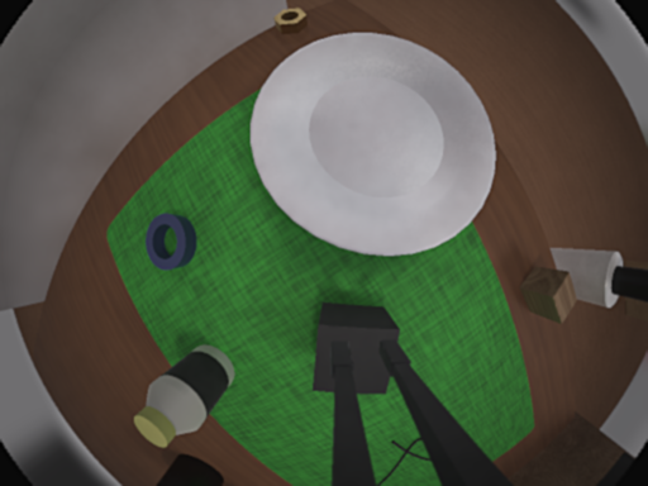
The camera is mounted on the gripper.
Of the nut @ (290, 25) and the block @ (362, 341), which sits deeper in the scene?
the nut
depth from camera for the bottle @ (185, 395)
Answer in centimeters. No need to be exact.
12 cm
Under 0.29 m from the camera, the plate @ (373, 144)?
yes
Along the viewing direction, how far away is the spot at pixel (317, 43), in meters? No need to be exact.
0.16 m
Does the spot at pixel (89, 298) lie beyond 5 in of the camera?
yes
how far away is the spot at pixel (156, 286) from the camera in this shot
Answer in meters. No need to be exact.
0.20 m
